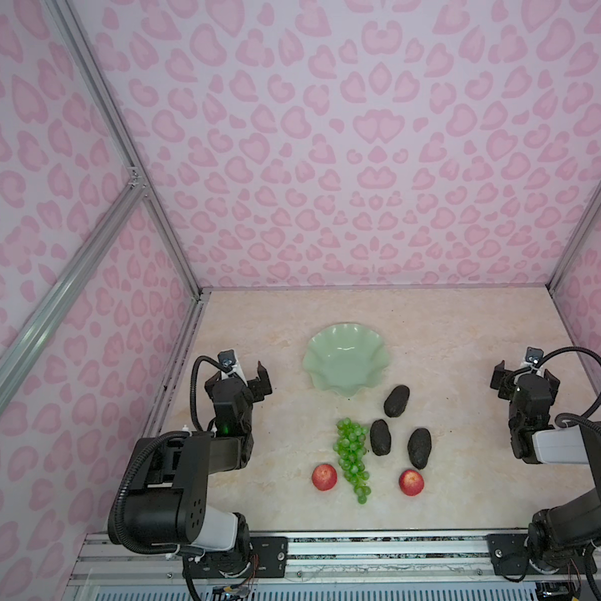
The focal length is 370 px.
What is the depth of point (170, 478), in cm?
50.5
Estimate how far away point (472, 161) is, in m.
0.952
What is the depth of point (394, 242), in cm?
113.8
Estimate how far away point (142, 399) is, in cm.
99.6
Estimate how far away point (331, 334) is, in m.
1.053
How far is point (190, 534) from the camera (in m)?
0.445
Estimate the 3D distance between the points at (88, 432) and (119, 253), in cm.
41.3
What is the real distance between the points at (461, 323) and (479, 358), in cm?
13.4
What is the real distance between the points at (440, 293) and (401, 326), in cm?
19.4
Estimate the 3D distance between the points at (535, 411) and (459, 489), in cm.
26.1
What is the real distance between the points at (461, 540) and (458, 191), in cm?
84.2
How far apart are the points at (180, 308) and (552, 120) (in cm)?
115.3
